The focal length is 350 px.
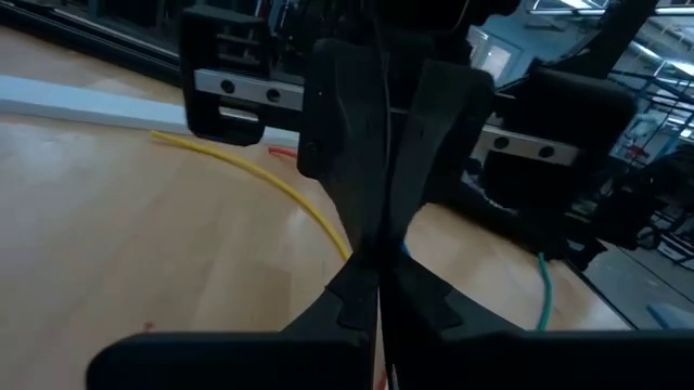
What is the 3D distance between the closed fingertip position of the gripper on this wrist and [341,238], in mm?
158

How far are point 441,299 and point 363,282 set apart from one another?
1.7cm

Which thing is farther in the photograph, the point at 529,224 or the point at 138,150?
the point at 529,224

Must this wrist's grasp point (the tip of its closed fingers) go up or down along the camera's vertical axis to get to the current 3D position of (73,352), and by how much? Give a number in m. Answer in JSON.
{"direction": "down", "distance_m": 0.037}

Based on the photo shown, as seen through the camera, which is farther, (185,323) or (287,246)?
(287,246)

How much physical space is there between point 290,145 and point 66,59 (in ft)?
0.832

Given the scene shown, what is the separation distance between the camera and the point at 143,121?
0.947 feet

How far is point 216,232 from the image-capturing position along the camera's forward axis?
216mm

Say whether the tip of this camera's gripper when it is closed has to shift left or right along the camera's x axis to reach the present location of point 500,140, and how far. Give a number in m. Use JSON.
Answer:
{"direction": "right", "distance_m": 0.058}

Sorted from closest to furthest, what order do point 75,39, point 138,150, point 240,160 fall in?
point 138,150 < point 240,160 < point 75,39

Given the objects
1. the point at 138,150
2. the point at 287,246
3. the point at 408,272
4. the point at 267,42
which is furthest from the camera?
the point at 138,150

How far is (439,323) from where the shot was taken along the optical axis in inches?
2.38

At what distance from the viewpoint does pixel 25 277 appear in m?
0.142

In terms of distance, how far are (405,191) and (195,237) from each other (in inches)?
5.80

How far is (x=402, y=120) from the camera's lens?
113mm

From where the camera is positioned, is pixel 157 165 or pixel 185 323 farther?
pixel 157 165

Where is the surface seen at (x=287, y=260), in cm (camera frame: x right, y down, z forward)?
(-3.8, 3.9, 22.0)

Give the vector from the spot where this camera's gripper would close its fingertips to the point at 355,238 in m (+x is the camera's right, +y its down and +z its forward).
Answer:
(-0.008, -0.006, 0.003)

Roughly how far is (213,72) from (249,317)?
0.115 meters

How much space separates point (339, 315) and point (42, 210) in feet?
0.628

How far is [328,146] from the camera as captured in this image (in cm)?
14.1

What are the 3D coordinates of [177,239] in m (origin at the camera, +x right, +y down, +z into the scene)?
(-0.097, 0.024, 0.196)

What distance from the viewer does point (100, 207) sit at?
19.5 cm

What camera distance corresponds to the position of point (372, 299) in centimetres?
7.0

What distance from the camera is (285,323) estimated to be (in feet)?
0.575

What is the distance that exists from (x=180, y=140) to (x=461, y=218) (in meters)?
0.308

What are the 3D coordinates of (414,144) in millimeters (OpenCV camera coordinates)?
(20, -17, 110)
